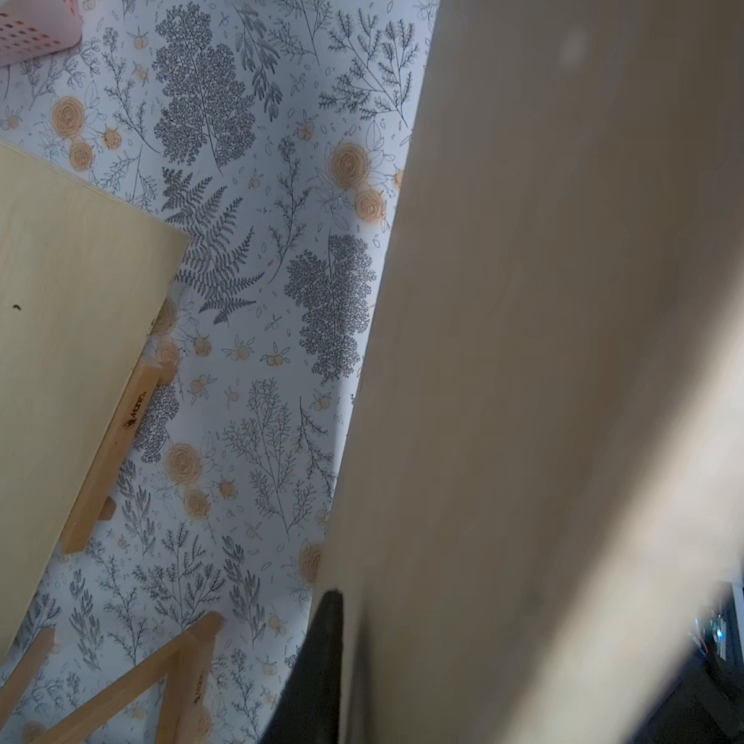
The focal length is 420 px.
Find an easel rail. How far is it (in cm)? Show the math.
Position in the image: (100, 477)
Edges: (73, 554), (159, 361)
Size in pixels = √((159 − 73)² + (554 − 361)²) = 211 px
Physical size ≈ 20.0 cm
Distance = focal length × physical size / size in pixels = 420 × 20.0 / 211 = 39.8 cm
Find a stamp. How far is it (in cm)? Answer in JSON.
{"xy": [134, 411], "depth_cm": 38.7}
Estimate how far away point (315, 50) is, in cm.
39.9
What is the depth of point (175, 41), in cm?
42.4
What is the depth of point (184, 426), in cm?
44.3
